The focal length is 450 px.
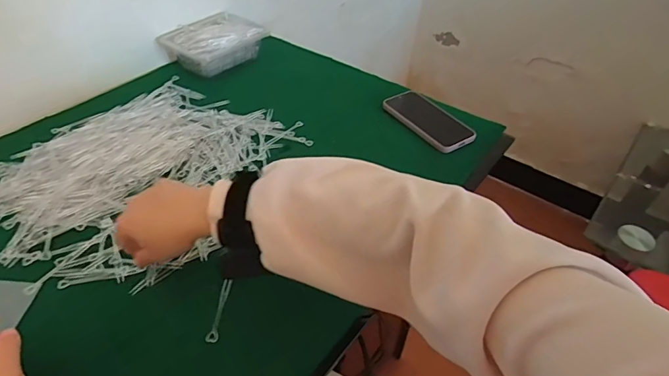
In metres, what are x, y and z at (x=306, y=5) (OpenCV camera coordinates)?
(-0.079, -0.506, 1.232)

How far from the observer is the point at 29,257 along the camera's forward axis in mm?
506

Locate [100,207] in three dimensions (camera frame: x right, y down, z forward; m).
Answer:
(-0.300, 0.025, 0.570)

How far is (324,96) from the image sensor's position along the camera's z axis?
0.808 metres

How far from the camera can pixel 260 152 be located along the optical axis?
0.671 meters

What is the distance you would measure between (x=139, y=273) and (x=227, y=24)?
0.558 m

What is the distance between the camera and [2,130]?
0.696m

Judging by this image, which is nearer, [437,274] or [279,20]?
[437,274]

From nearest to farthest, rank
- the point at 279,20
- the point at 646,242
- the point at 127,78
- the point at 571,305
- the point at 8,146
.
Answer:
the point at 571,305, the point at 8,146, the point at 127,78, the point at 646,242, the point at 279,20

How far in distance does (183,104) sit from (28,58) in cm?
25.2

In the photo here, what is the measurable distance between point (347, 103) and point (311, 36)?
587mm

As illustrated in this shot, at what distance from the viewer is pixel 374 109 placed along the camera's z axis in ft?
2.535

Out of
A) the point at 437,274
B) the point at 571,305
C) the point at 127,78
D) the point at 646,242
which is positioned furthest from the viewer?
the point at 646,242

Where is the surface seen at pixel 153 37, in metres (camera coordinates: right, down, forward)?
(-0.331, -0.276, 0.811)

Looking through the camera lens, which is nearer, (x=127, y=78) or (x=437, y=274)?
(x=437, y=274)

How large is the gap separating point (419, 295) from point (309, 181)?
13.1 cm

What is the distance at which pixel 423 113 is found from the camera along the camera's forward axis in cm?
73.9

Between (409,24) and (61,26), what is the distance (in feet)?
3.872

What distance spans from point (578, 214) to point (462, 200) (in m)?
1.436

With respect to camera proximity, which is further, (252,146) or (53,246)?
(252,146)

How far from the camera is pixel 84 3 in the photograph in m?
0.740

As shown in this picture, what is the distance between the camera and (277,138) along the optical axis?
0.700 m

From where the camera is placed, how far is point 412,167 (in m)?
0.748
